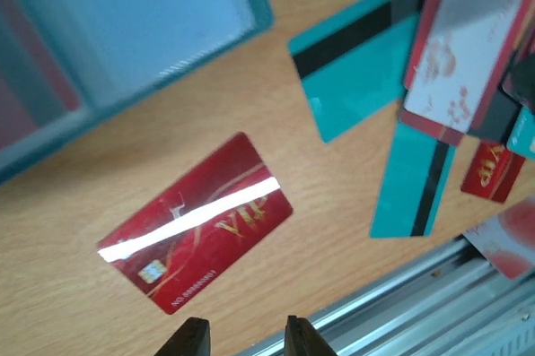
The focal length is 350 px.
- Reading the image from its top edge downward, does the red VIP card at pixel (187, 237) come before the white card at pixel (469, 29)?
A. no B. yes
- A
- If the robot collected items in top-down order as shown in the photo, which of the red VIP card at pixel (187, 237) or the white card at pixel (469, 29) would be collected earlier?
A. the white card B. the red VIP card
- A
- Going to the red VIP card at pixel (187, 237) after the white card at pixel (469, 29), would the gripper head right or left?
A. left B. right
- A
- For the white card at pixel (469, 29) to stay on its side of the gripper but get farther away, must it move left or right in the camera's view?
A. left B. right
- B
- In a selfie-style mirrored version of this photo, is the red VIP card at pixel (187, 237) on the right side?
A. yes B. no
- A
